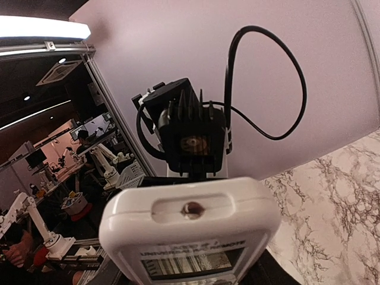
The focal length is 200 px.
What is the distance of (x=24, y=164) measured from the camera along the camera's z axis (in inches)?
104.00

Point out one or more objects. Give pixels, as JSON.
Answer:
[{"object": "small emitter window", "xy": [191, 208]}, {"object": "screen", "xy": [187, 265]}]

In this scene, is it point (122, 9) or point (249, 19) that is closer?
point (249, 19)

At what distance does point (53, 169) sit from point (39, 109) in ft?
5.999

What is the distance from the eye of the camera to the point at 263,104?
0.667 m

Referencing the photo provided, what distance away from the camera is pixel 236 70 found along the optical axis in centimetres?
64.2

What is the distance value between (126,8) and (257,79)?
0.537 metres

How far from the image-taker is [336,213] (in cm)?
39.8

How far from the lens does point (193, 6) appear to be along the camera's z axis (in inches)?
23.10

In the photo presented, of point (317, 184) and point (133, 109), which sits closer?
point (317, 184)

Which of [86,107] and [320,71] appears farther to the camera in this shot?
[86,107]

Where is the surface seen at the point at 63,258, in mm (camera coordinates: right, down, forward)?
(-561, 541, 721)

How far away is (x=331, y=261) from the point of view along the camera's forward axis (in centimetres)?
30.0

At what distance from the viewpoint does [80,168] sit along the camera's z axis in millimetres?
3219

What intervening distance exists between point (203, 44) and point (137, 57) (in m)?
0.242

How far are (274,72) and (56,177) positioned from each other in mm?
3665

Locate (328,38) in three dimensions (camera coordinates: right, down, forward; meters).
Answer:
(0.508, -0.364, 0.539)

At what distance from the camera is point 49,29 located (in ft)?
1.422
